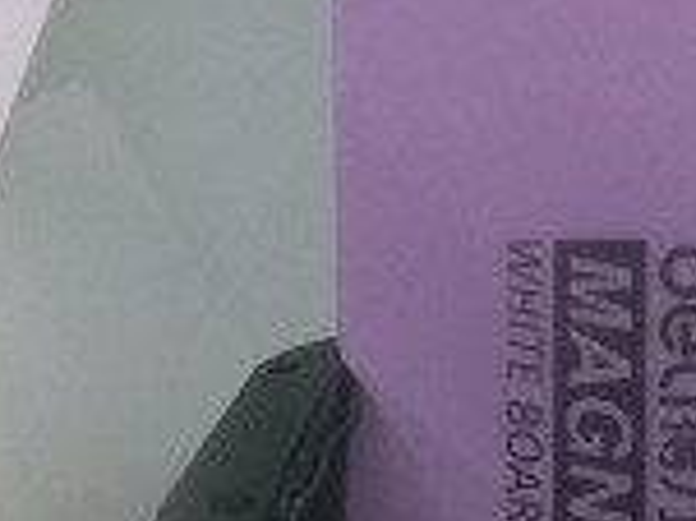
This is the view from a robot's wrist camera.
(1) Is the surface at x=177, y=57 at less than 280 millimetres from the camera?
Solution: Yes.
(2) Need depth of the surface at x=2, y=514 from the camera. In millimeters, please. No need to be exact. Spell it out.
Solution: Two hundred fifty-three millimetres.
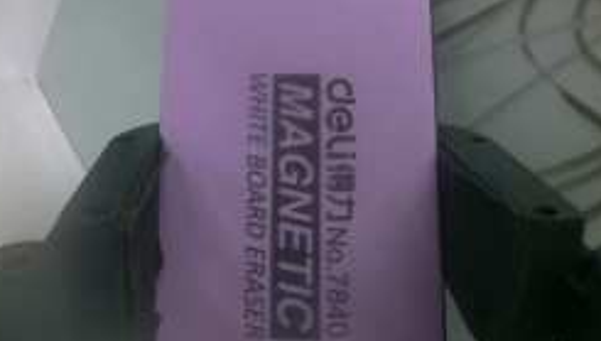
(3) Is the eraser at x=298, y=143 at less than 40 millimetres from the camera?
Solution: No.
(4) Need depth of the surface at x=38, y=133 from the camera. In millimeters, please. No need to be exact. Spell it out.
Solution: Two hundred thirty millimetres.
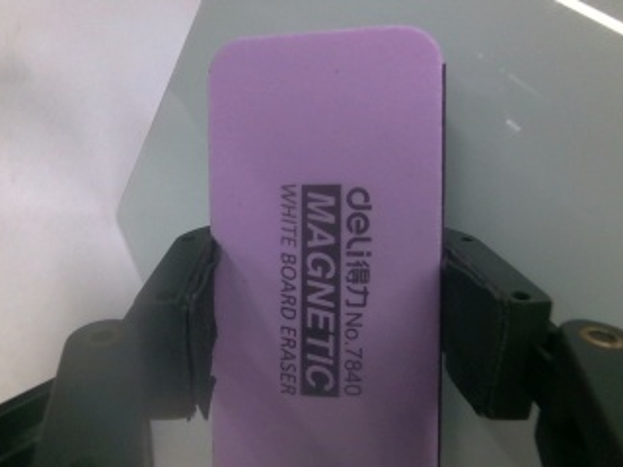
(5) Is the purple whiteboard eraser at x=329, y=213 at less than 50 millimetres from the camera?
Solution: No.
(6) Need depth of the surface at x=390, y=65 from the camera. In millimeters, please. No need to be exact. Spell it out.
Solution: Eighty-two millimetres.
